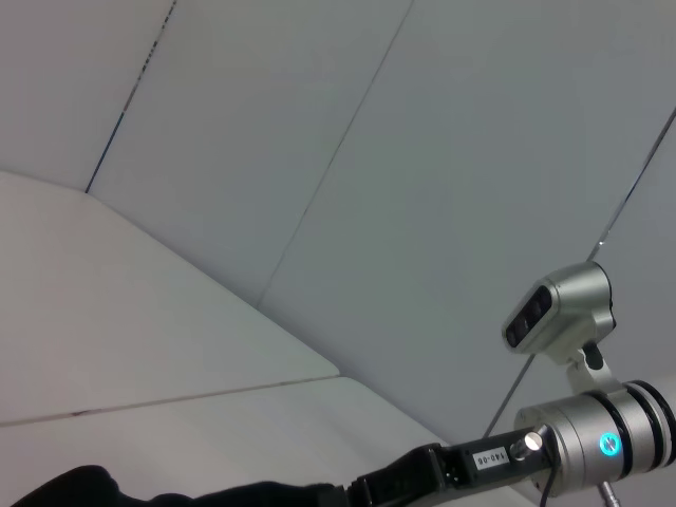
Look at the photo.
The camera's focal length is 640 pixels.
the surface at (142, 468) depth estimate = 0.450 m
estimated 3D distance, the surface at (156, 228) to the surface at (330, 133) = 0.343 m
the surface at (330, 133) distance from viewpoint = 0.973 m
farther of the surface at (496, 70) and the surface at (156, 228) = the surface at (156, 228)
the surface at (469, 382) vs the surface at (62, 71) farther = the surface at (62, 71)
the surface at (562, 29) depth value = 0.848 m
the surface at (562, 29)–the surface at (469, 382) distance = 0.480 m
